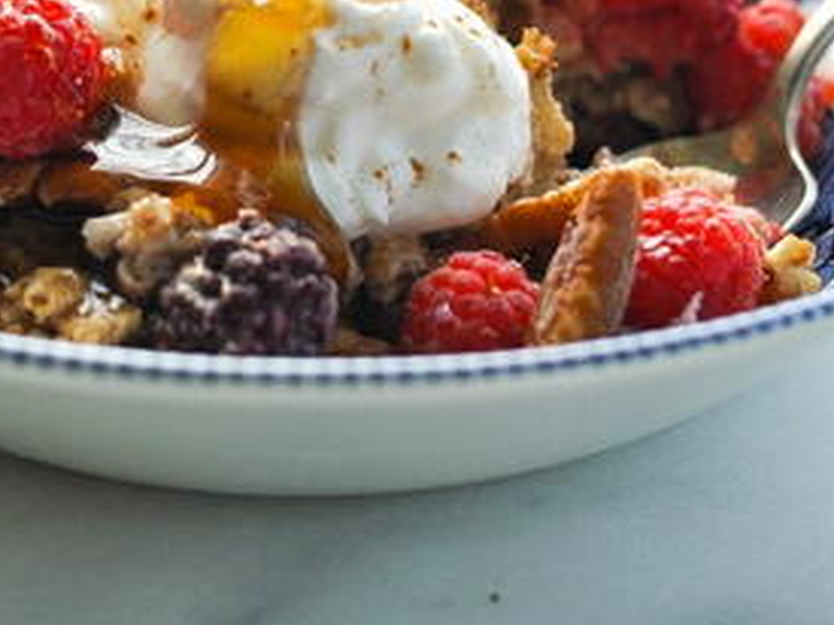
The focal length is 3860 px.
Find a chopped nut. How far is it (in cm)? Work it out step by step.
Location: (592, 262)
Edge pixels: (562, 344), (629, 168)
Apparent size = sqrt((629 - 562)^2 + (344 - 168)^2) = 188 px
Real size: about 2.3 cm
Depth = focal length * real size / apparent size = 3860 * 2.3 / 188 = 47.2 cm
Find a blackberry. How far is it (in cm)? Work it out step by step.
Location: (250, 292)
Edge pixels: (156, 310), (332, 280)
Apparent size = sqrt((332 - 156)^2 + (310 - 280)^2) = 179 px
Real size: about 2.1 cm
Depth = focal length * real size / apparent size = 3860 * 2.1 / 179 = 45.3 cm
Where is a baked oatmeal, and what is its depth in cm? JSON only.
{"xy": [259, 86], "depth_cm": 48.3}
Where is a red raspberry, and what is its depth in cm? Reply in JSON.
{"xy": [13, 68], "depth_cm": 47.2}
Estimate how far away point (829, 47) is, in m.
0.548
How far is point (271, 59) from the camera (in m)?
0.484
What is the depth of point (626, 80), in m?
0.551
